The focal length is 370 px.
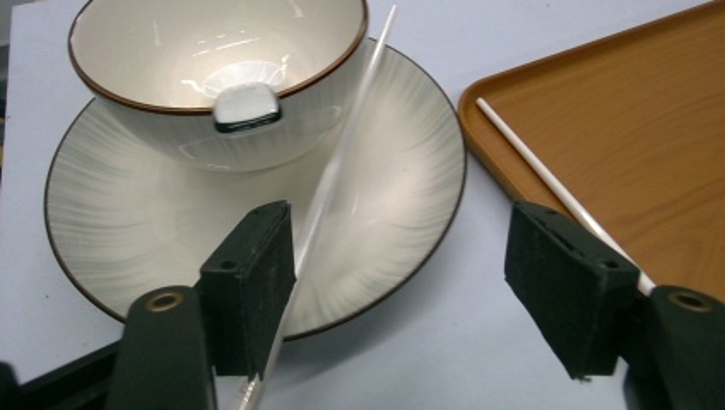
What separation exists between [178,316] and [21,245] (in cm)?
16.7

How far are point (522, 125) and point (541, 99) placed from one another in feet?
0.090

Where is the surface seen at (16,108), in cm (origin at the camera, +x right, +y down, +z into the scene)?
(-20.4, -5.7, 21.7)

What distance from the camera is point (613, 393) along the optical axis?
0.456 ft

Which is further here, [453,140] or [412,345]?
[453,140]

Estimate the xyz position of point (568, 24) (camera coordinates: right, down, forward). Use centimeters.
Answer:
(15.1, -13.3, 27.1)

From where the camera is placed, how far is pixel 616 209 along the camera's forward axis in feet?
0.592

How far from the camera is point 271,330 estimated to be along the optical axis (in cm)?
8.1

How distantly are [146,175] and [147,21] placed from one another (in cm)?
7.0

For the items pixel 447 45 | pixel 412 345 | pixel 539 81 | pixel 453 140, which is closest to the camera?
pixel 412 345

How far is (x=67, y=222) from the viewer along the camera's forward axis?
145 millimetres

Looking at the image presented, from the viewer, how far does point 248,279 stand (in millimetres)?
68

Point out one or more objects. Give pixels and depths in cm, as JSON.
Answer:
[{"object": "plate", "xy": [129, 231], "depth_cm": 16.1}, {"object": "chopstick", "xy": [330, 180], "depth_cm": 18.4}]

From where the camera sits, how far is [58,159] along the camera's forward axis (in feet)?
0.512

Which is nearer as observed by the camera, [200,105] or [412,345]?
[412,345]

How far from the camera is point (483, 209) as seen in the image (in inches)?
7.22

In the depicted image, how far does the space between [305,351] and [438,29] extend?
23.1 cm

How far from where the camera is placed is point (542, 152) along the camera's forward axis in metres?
0.200
